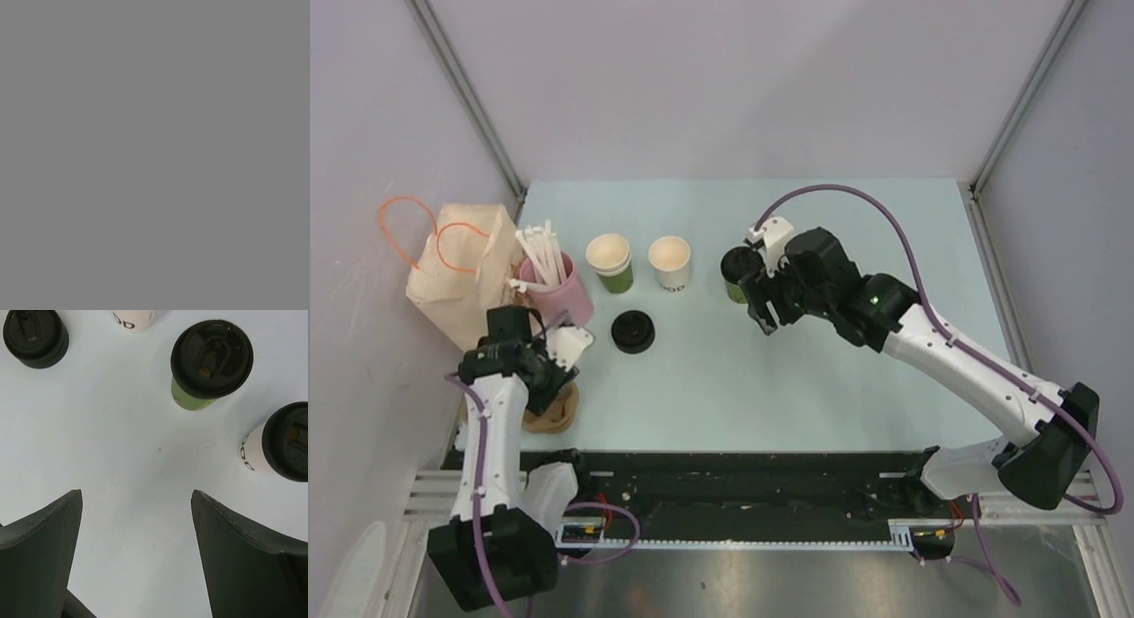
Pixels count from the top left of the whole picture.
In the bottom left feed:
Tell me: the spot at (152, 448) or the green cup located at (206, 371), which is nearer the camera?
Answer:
the green cup located at (206, 371)
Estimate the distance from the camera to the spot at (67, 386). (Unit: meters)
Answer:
0.382 meters
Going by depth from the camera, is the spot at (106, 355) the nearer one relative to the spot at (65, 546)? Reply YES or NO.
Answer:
NO
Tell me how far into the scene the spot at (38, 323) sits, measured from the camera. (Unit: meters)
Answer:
0.341 meters
